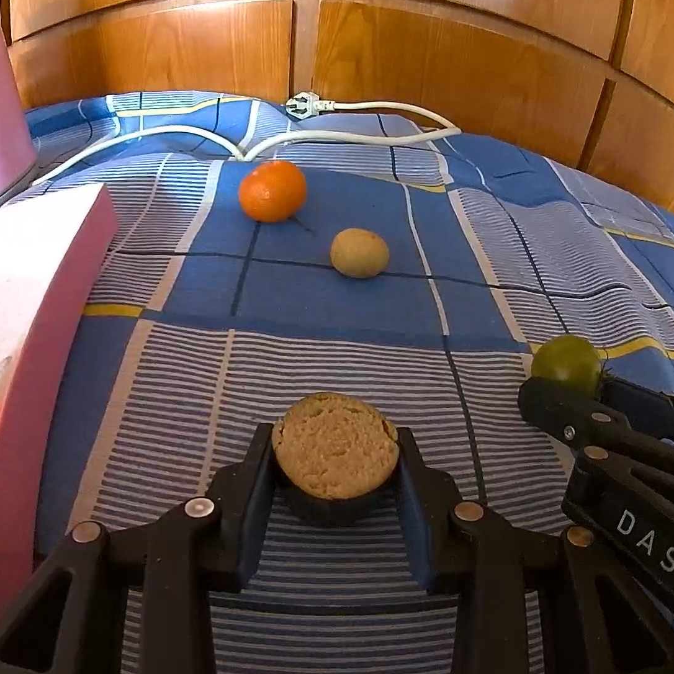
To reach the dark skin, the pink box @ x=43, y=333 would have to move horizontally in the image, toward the right.
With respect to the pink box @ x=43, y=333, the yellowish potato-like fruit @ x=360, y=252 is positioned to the right in the frame.
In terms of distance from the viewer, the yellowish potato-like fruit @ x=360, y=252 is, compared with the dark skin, farther.
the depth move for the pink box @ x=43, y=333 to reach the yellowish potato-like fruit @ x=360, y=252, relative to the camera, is farther
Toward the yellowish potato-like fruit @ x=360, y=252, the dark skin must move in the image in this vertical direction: up.
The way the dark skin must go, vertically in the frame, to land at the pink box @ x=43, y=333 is up.
